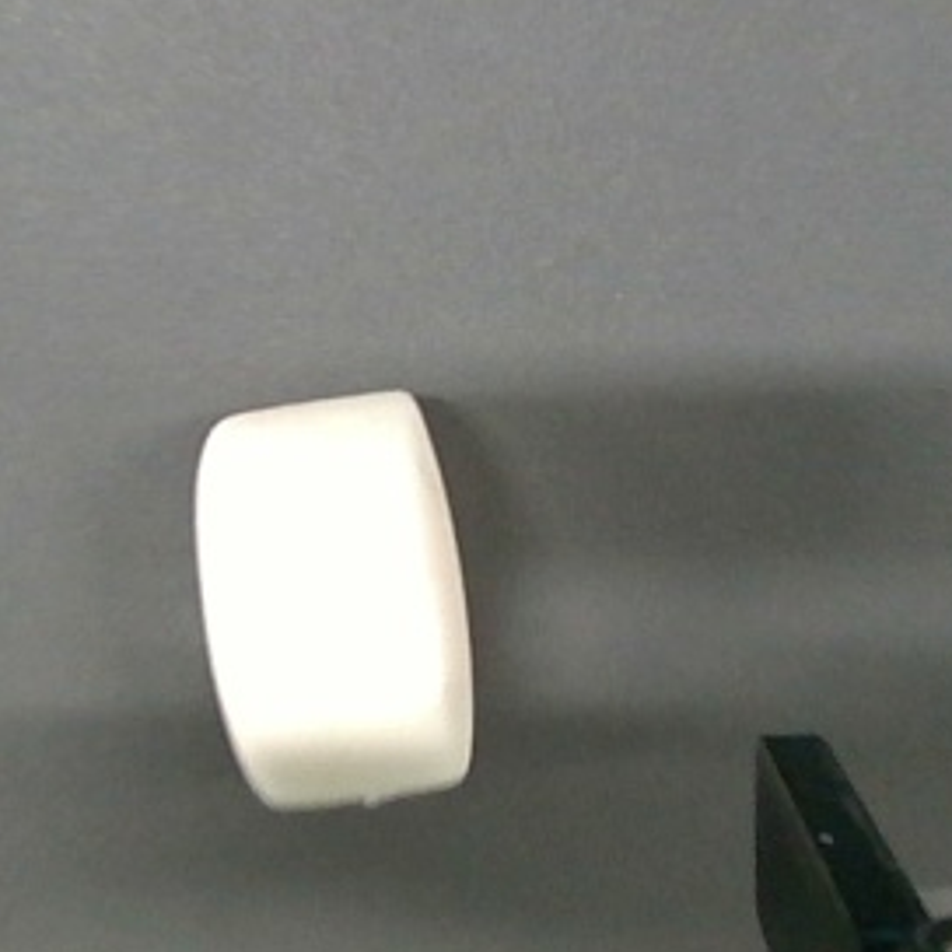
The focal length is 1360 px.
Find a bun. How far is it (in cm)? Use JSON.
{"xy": [334, 596], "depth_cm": 19.4}
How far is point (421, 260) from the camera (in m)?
0.224
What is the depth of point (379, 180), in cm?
22.3
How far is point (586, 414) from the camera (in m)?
0.226
